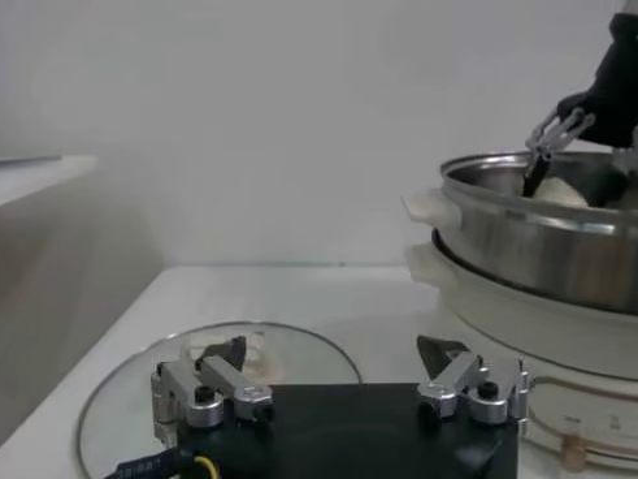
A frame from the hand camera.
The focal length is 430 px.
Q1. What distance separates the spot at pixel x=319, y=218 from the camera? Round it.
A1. Roughly 74 centimetres.

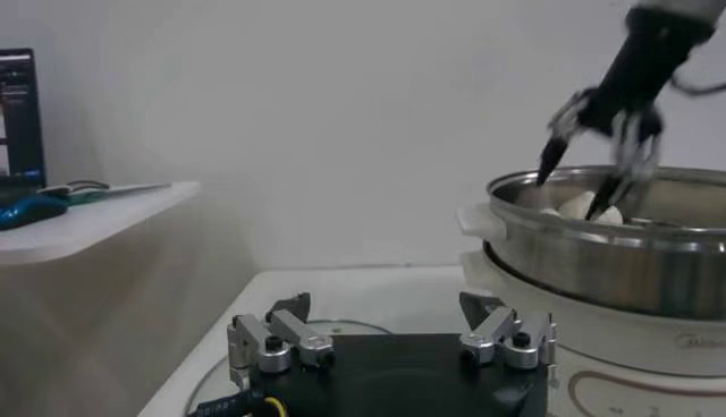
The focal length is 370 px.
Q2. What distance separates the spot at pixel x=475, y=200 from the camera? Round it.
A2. Roughly 73 centimetres.

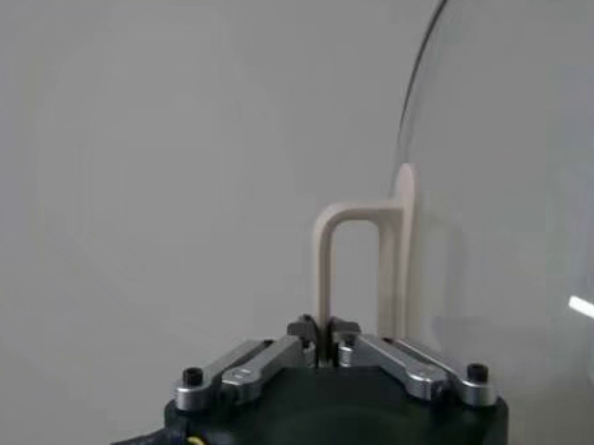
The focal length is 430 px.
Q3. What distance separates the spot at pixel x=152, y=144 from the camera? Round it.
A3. Roughly 54 centimetres.

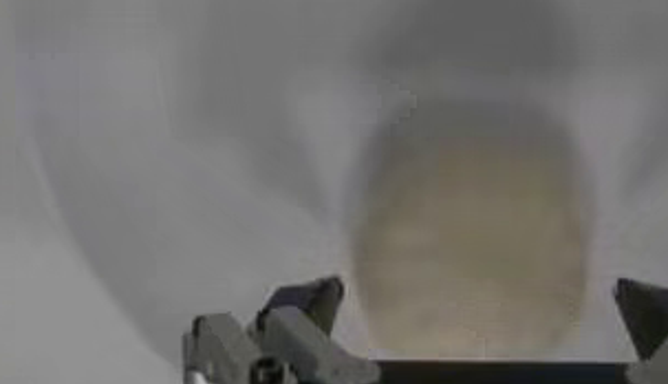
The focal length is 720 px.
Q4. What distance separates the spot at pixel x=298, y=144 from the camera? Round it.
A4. Roughly 26 centimetres.

